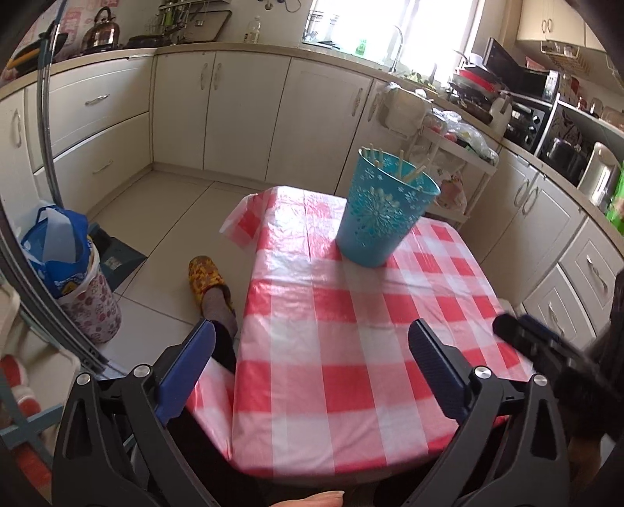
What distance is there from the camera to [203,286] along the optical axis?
656 mm

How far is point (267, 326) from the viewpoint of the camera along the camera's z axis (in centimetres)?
26.1

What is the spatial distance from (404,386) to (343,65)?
3.704 ft

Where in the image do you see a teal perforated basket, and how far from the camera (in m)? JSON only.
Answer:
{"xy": [380, 213], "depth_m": 0.316}

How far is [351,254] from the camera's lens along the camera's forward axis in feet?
1.26

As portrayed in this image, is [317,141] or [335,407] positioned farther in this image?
[317,141]

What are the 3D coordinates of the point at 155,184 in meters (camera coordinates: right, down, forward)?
(-0.893, -0.395, 1.126)

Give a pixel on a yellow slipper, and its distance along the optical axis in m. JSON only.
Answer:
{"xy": [205, 275], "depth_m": 0.678}

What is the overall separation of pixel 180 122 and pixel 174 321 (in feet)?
3.36

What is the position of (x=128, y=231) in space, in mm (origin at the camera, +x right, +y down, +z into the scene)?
(-814, -95, 844)

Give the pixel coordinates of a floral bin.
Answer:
(95, 309)

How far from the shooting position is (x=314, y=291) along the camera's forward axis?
32.2 cm

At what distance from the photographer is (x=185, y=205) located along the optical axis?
3.490ft

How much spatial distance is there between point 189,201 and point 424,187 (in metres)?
1.11

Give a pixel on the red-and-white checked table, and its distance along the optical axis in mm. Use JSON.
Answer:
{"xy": [351, 351], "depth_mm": 265}

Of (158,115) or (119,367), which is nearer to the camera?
(119,367)

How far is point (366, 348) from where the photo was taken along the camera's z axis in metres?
0.27

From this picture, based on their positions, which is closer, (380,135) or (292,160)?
(380,135)

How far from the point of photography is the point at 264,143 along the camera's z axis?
1094 millimetres

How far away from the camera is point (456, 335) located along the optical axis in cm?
31.8

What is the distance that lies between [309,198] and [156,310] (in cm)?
60.9
